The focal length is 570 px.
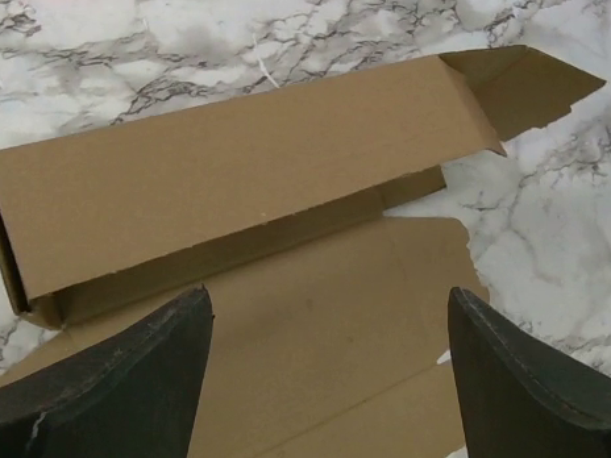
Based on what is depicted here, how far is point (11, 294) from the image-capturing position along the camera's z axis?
17.9 centimetres

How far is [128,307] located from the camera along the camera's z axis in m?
0.273

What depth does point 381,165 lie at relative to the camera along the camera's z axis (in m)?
0.215

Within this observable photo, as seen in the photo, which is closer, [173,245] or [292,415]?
[173,245]

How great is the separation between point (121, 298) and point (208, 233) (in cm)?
10.2

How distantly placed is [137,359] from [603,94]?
0.411 metres

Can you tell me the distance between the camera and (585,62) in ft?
1.320

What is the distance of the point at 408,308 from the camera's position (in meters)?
0.321

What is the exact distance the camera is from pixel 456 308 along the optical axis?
13.5 cm

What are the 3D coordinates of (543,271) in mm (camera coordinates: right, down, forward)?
(154, 28, 358)

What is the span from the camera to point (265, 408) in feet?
0.936

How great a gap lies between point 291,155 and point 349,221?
4.59 inches

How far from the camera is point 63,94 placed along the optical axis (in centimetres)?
28.1

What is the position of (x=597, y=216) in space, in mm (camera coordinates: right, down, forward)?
(204, -9, 380)

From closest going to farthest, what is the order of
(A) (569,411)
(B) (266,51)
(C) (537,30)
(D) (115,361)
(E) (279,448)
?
(A) (569,411)
(D) (115,361)
(E) (279,448)
(B) (266,51)
(C) (537,30)

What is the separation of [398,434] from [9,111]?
0.251 metres

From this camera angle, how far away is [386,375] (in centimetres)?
30.9

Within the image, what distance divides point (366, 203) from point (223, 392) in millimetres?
127

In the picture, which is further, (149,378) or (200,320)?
(200,320)

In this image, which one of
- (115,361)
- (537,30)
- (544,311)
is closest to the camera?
(115,361)

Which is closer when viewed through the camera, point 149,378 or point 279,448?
point 149,378

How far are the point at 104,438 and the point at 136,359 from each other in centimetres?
1.5

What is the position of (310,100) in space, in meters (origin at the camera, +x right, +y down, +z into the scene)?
(0.002, -0.049, 0.217)
